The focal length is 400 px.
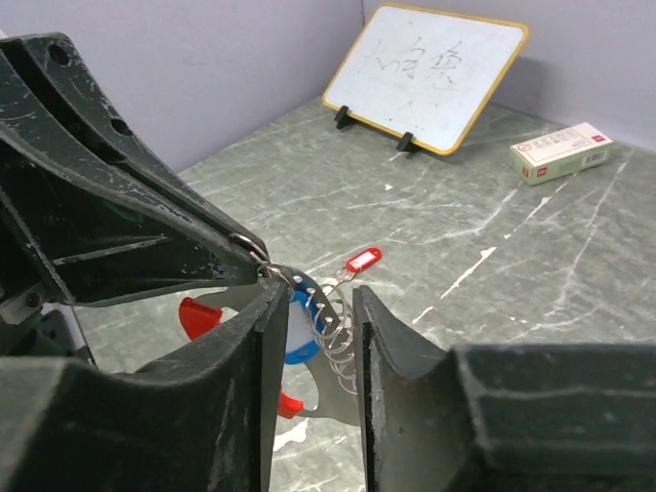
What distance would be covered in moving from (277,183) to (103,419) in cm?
61.6

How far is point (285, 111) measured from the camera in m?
0.824

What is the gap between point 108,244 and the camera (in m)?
0.164

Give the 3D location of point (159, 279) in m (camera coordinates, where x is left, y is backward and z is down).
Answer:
(0.075, -0.170, 0.015)

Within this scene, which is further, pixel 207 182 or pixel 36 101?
pixel 207 182

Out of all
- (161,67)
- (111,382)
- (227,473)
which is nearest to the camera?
(111,382)

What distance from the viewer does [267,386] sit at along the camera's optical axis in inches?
4.01

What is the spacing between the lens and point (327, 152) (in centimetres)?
67.6

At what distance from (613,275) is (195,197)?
1.442 feet

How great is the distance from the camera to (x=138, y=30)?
591 millimetres

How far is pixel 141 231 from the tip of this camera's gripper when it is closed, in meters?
0.077

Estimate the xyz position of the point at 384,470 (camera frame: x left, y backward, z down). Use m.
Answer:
(-0.009, -0.072, 0.041)

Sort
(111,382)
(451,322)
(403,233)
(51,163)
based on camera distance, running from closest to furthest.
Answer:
1. (111,382)
2. (51,163)
3. (451,322)
4. (403,233)

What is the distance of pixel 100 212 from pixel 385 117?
0.558 m

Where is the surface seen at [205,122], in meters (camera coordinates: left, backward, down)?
(0.235, -0.725, -0.218)

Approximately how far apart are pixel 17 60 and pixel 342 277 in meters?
0.376

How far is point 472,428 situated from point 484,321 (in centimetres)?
41.1

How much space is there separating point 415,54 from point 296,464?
60.6cm

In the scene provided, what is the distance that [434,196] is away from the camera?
555 millimetres

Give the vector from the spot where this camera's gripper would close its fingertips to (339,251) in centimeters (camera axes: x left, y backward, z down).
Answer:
(-0.8, -36.5, -0.6)

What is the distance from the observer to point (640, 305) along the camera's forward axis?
1.290ft

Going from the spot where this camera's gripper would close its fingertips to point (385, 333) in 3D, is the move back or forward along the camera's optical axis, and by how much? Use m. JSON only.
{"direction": "back", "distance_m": 0.056}

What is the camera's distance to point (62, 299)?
0.553ft

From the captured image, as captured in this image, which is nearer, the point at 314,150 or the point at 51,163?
the point at 51,163

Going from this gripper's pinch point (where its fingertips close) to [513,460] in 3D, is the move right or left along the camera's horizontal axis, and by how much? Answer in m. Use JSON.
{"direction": "right", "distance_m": 0.016}

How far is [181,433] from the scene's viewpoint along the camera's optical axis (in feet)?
0.176

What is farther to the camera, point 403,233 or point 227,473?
point 403,233
